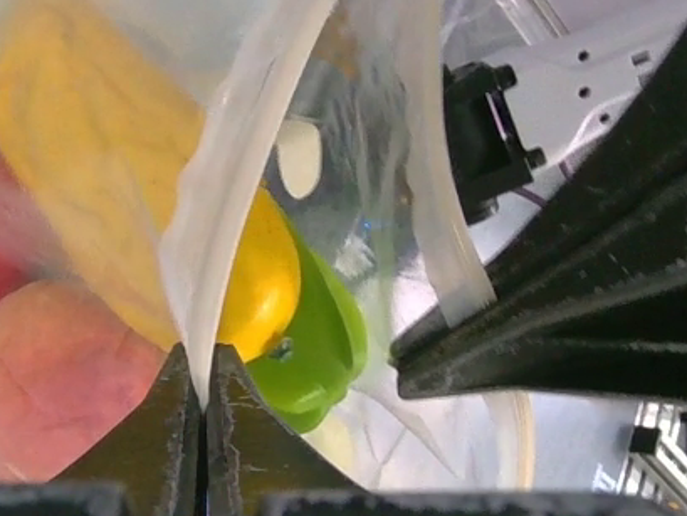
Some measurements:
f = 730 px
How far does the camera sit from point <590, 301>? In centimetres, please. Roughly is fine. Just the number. 16
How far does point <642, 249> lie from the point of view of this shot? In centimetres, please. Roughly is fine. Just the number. 15
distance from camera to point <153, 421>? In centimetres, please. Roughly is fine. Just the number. 10
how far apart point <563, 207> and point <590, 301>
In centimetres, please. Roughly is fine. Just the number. 2
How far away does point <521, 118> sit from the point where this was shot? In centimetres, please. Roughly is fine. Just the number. 41
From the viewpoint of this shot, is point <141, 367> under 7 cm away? No.
